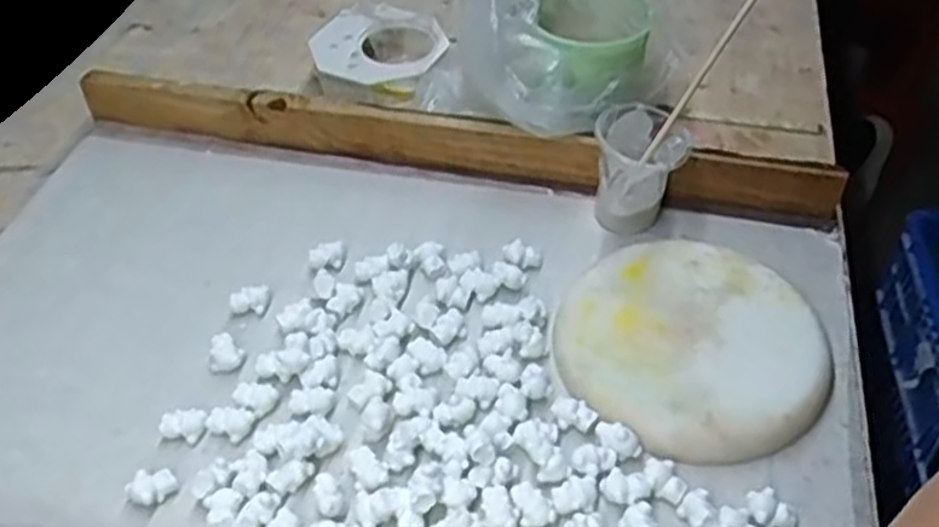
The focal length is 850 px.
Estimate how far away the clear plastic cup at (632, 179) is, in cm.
59.9
